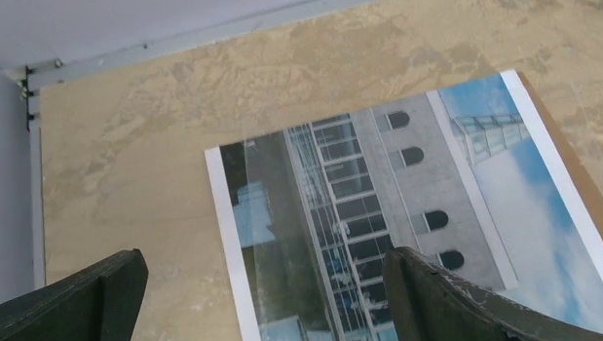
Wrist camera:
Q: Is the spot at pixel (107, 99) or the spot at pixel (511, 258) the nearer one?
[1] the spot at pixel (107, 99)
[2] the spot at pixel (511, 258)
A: [2] the spot at pixel (511, 258)
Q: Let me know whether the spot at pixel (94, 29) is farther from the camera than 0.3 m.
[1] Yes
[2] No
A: [1] Yes
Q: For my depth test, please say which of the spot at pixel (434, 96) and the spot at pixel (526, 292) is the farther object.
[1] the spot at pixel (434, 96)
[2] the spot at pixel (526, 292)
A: [1] the spot at pixel (434, 96)
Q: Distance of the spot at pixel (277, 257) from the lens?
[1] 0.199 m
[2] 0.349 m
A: [2] 0.349 m
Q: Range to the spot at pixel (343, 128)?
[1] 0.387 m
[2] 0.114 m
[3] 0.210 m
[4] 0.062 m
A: [1] 0.387 m
